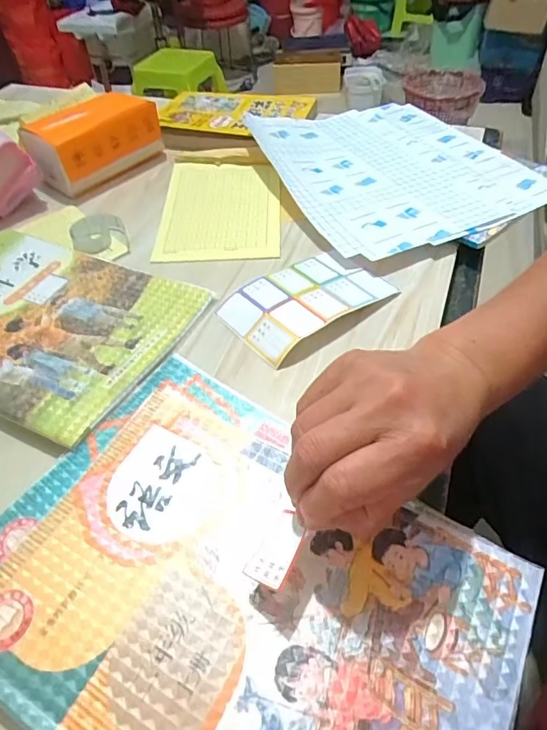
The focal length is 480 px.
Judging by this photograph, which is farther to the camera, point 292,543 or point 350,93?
point 350,93

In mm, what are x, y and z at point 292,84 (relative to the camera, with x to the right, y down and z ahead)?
(90, -1328, 2275)

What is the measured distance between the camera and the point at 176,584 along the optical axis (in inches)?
10.22

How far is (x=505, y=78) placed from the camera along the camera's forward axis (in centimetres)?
198.6

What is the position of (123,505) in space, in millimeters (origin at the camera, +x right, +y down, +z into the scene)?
(-91, 85, 290)

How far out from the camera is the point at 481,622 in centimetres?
23.8

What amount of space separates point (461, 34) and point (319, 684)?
8.676ft

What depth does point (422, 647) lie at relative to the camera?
9.18 inches

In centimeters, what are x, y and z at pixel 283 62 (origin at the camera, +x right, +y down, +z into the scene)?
(4.5, -139.6, 221.4)

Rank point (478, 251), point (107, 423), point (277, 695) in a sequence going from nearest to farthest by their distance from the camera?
1. point (277, 695)
2. point (107, 423)
3. point (478, 251)

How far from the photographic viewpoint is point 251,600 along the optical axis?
251mm

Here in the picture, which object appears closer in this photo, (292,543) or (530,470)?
(292,543)

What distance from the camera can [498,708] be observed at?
0.22m

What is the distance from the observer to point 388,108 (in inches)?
25.96

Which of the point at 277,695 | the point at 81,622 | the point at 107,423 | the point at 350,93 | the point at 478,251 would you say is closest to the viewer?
the point at 277,695

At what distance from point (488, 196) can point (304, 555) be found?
1.411 ft

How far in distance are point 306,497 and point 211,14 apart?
2621 mm

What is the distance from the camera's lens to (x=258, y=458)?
1.004ft

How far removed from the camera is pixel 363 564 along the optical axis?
0.853 ft

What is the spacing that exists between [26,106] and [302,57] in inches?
73.50

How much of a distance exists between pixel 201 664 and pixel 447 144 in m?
0.60

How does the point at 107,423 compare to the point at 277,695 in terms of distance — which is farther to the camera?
the point at 107,423

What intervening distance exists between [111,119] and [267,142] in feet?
0.60
